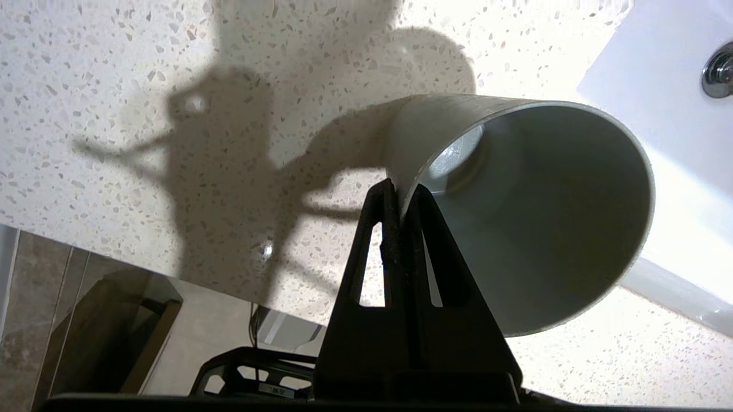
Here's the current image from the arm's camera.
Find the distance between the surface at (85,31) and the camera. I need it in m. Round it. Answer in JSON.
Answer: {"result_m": 0.19}
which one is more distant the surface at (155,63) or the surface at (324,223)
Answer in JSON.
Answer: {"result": "surface at (324,223)"}
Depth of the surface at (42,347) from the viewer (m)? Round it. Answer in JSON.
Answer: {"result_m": 0.59}
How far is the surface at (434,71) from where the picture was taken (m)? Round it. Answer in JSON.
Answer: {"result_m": 0.21}
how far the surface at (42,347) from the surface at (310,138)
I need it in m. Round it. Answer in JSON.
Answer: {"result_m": 0.66}
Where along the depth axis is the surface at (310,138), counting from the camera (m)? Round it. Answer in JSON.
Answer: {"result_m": 0.22}
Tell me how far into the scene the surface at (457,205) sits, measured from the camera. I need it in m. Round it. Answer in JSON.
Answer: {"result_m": 0.21}
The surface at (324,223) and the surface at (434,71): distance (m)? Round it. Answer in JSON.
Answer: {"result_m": 0.12}
